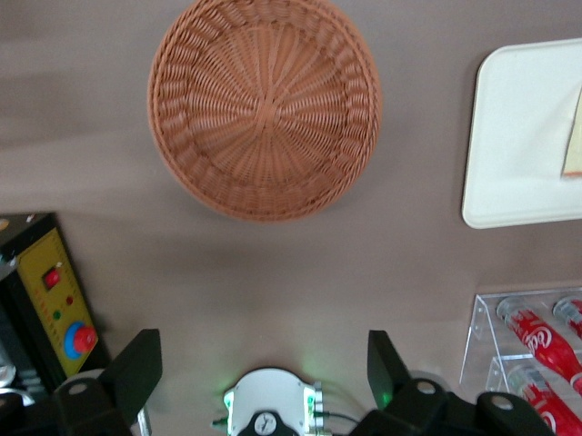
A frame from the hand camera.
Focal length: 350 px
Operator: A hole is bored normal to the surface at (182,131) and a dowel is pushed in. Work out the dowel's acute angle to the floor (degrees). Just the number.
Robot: 36
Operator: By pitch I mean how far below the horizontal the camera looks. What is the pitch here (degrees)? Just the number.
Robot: 65
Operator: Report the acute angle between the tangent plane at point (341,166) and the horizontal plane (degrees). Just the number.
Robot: 55
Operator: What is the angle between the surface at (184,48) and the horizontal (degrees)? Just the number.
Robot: 60
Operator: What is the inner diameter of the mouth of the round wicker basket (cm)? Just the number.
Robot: 27.5
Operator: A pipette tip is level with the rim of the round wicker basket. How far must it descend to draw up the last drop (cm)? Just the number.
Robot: 4.8
